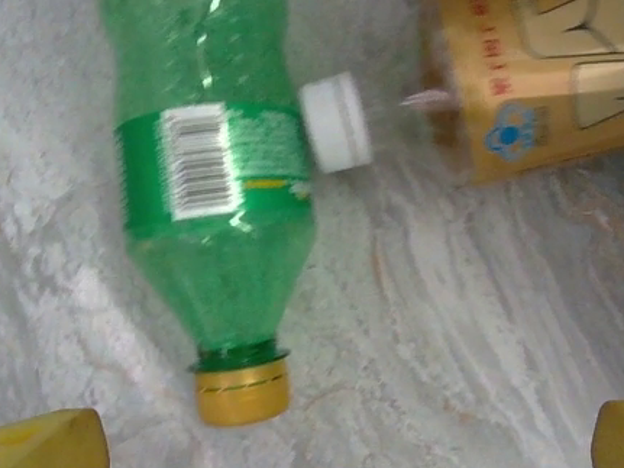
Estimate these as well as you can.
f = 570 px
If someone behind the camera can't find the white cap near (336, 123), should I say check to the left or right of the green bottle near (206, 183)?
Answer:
right
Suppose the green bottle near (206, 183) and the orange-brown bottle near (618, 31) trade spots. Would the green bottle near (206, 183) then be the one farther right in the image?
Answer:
yes
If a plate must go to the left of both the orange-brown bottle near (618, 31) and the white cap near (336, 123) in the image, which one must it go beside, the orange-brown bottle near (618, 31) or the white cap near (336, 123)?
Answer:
the white cap
